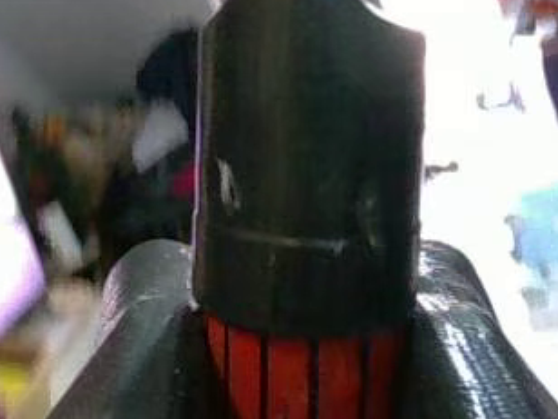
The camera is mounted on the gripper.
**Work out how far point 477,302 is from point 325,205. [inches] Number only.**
0.9

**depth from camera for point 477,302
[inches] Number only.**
3.0

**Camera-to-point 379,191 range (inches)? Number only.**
2.6

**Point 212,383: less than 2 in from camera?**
no

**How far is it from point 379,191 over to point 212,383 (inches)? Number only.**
1.0

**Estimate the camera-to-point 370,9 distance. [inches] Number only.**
2.5

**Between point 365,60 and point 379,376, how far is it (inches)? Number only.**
1.1

